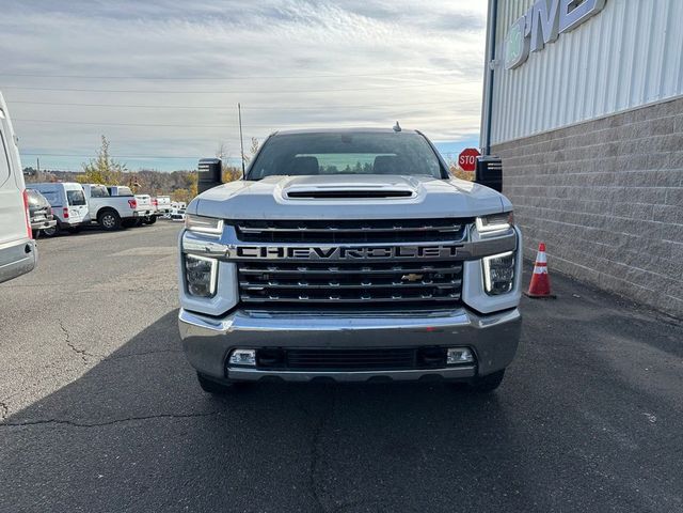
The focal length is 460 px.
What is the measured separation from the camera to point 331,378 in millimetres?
2479

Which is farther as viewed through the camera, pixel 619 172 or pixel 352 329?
pixel 619 172

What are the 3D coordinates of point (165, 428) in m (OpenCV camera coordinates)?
(-1.12, 1.09, 2.92)

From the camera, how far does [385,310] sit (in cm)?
254

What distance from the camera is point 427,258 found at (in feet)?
8.12

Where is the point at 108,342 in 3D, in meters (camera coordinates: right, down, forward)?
(-2.32, 0.85, 4.55)

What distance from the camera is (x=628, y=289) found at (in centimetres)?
594

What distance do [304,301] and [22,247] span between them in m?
4.31

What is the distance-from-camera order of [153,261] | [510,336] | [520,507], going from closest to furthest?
[520,507] < [510,336] < [153,261]

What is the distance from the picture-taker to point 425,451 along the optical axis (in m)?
2.66

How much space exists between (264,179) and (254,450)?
6.41 feet

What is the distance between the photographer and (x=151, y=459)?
102 inches

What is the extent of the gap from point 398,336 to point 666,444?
183cm

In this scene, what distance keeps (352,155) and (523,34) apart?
726cm

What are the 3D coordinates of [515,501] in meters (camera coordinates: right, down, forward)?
(0.85, 1.20, 2.23)

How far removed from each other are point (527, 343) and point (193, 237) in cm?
334

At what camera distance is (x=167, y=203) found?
2481 cm

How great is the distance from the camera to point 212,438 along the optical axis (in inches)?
110

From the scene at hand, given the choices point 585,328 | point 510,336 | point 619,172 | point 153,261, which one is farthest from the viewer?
point 153,261

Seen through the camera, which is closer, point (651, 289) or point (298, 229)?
point (298, 229)

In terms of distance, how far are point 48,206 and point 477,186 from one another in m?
14.0

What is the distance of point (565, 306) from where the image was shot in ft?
18.9

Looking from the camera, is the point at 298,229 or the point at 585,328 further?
the point at 585,328
